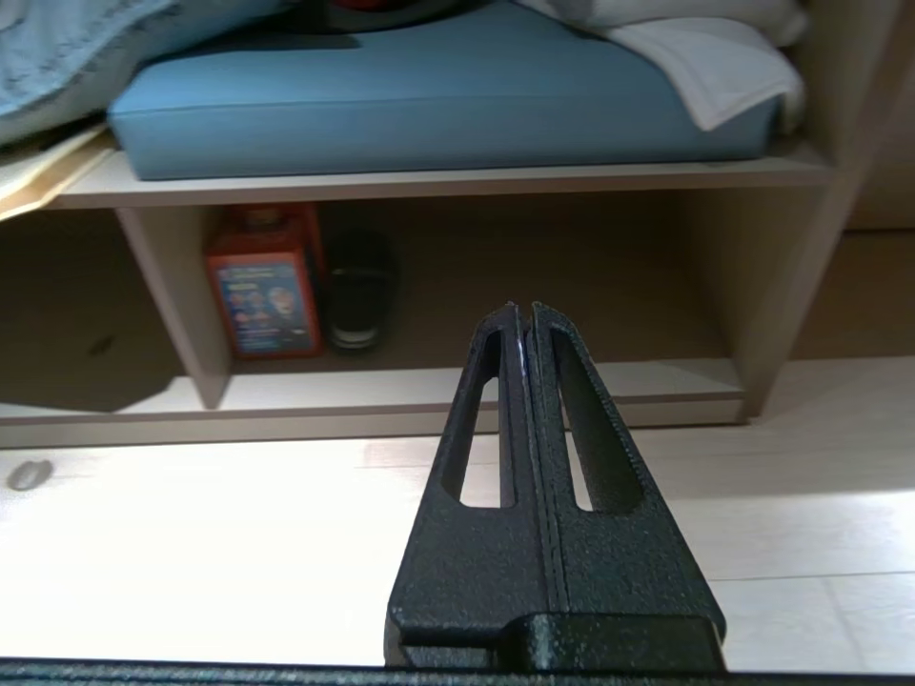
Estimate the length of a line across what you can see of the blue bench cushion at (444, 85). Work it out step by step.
Actual size ≈ 58.0 cm
Edges: (120, 97), (666, 78)
Apparent size = sqrt((666 - 120)^2 + (97 - 78)^2) = 546 px
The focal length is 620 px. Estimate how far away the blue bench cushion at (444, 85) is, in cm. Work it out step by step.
Depth = focal length * actual size / apparent size = 620 * 58.0 / 546 = 65.9 cm
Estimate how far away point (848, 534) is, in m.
0.82
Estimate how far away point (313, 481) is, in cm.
90.9
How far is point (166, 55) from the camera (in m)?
0.70
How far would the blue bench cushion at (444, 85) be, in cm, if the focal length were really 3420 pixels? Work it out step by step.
Depth = focal length * actual size / apparent size = 3420 * 58.0 / 546 = 363.3 cm
